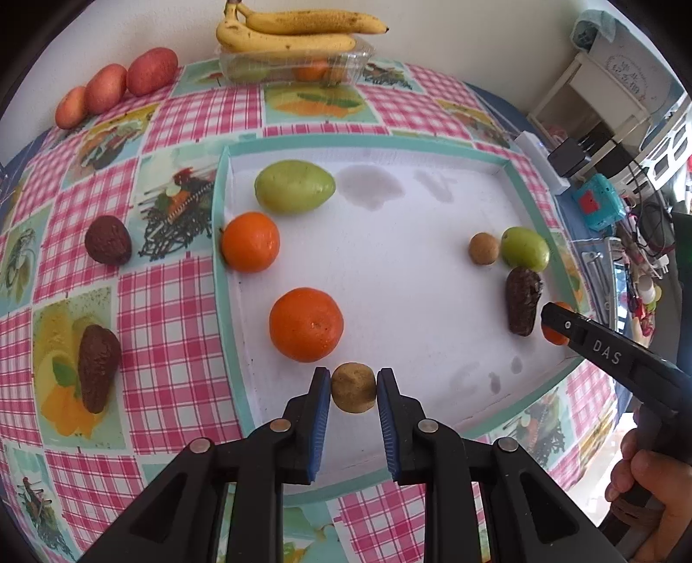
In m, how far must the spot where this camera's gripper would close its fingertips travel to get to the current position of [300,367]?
0.03

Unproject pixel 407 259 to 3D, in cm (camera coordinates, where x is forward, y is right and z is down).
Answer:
(18.5, 4.0, -3.2)

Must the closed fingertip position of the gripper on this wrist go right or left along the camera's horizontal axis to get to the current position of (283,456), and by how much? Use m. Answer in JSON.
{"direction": "left", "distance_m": 0.019}

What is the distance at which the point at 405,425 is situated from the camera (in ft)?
0.25

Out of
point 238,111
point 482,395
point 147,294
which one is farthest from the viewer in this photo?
point 238,111

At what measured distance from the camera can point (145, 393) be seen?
121mm

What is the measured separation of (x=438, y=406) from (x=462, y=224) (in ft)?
0.50

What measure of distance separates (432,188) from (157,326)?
0.792 feet

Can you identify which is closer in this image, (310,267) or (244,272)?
(244,272)

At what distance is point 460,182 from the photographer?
227 mm

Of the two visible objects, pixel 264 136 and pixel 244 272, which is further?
pixel 264 136

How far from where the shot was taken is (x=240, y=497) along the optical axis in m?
0.04

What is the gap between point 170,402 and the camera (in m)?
0.12

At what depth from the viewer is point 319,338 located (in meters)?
0.13

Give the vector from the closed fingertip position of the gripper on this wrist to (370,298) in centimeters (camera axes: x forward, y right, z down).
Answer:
(3.9, 1.3, -3.9)

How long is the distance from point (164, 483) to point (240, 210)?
0.17 meters

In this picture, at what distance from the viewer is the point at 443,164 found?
224mm

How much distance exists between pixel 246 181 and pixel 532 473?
0.737 feet

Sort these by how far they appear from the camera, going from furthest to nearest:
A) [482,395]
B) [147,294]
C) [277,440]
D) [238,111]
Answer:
[238,111] → [482,395] → [147,294] → [277,440]

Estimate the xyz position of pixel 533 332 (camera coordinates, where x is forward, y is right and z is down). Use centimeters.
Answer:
(19.8, 16.5, 2.5)

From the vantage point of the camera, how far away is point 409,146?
19.8 centimetres

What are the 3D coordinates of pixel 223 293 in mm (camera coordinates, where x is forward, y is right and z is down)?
(128, -66, -6)

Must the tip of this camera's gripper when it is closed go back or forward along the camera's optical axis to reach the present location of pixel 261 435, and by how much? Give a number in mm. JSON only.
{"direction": "back", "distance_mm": 62}

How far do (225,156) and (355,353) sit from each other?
160 mm

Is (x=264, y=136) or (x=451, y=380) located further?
(x=264, y=136)

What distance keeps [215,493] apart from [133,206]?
213 mm

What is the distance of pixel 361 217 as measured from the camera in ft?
0.61
